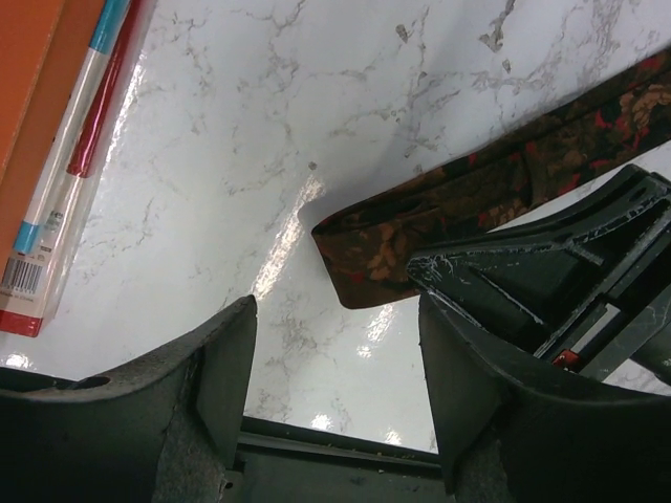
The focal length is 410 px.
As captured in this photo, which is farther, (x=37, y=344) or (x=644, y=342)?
(x=37, y=344)

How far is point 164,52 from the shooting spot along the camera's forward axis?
20.6 cm

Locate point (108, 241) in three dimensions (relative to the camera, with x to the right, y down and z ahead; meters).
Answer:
(-0.132, -0.007, 0.231)

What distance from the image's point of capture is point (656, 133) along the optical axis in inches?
12.75

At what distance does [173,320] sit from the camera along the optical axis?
0.261 meters

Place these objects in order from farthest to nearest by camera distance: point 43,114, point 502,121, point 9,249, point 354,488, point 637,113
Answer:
1. point 354,488
2. point 637,113
3. point 502,121
4. point 9,249
5. point 43,114

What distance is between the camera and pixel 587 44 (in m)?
0.284

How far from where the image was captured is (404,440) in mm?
376

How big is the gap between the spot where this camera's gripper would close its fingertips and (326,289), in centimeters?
14.0

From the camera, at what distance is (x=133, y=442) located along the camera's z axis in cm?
6.1

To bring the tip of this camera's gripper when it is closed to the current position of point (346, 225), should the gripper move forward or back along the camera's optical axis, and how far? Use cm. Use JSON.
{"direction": "forward", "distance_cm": 10.1}

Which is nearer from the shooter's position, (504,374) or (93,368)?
(504,374)

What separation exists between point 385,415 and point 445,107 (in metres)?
0.254

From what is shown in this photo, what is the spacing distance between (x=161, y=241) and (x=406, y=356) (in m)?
0.207

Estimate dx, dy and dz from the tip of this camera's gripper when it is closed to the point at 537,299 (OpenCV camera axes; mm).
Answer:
(97, 4, 49)

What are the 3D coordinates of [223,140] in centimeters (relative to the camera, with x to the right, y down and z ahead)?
(-6.6, -6.3, 23.1)

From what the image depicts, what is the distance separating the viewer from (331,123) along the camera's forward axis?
0.811 feet

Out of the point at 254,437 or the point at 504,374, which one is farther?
the point at 254,437

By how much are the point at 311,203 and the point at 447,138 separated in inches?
4.00

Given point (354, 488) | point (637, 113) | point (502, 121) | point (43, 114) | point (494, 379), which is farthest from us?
point (354, 488)

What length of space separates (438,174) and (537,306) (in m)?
0.114

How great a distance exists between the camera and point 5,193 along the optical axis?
6.14 inches

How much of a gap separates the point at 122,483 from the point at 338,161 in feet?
0.715

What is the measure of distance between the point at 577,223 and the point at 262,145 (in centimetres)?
17.0

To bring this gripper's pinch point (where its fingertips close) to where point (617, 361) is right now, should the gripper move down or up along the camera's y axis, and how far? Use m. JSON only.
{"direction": "down", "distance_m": 0.028}

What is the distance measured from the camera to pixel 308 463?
34.5cm

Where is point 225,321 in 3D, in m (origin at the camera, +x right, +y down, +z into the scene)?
(-0.032, 0.019, 0.115)
